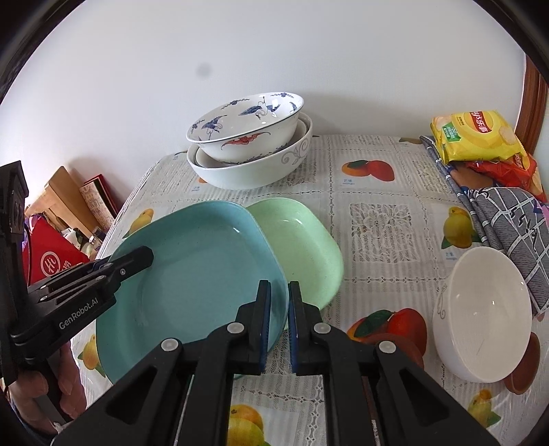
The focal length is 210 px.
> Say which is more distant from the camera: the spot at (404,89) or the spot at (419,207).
Of the spot at (404,89) and the spot at (419,207), the one farther from the camera is the spot at (404,89).
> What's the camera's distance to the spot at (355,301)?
The spot at (355,301) sits 7.4 inches from the camera.
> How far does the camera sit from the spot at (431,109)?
In camera coordinates, the spot at (431,109) has a depth of 11.4 inches.
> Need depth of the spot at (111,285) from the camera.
Along the camera's viewing axis, the spot at (111,285) is 4.1 inches out.
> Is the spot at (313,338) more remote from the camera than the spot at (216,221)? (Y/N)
N
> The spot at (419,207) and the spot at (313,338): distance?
The Euclidean distance from the spot at (419,207) to the spot at (313,338) measures 9.5 inches.
